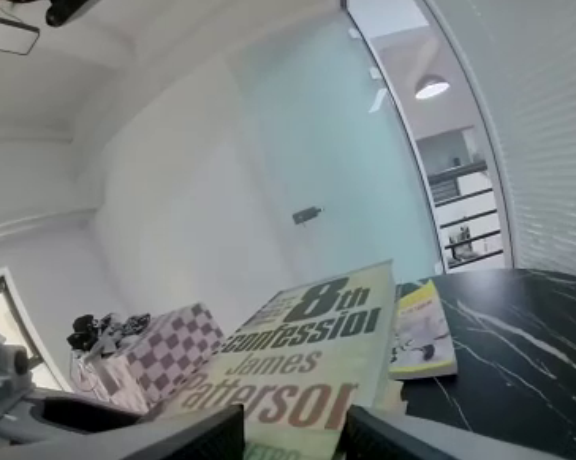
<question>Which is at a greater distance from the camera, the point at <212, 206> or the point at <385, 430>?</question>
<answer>The point at <212, 206>.</answer>
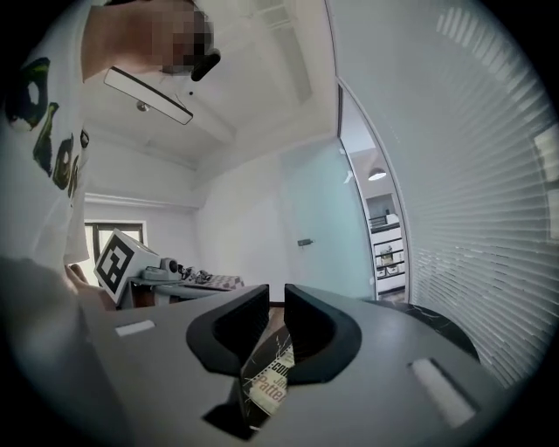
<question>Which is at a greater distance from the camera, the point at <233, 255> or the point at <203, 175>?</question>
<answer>The point at <203, 175>.</answer>
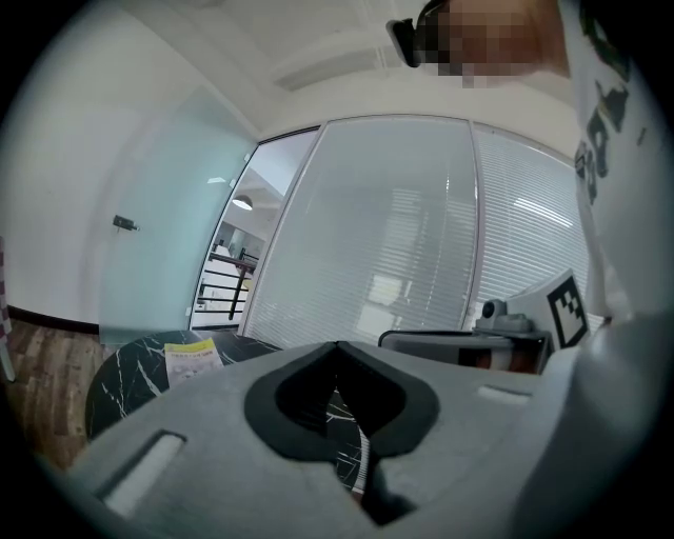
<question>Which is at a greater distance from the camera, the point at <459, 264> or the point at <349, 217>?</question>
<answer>The point at <349, 217>.</answer>
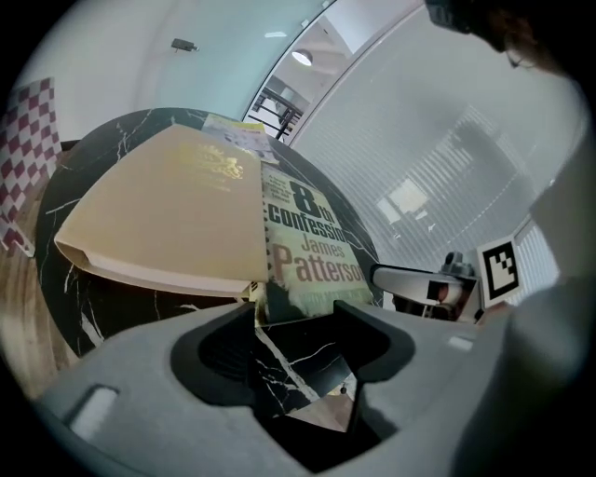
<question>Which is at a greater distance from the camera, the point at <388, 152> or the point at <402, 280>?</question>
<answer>The point at <388, 152>.</answer>
